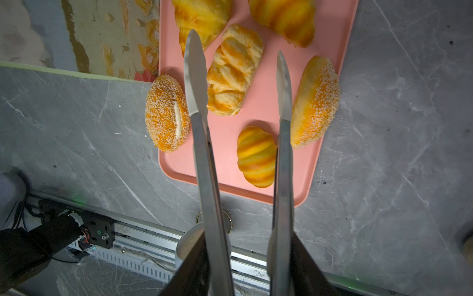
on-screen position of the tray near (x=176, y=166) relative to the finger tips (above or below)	Above
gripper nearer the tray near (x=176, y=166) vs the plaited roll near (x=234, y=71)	The plaited roll
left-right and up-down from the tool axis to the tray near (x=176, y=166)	130 mm to the left; 90 mm down
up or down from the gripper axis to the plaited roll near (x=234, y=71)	Up
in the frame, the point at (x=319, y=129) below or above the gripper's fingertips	Above
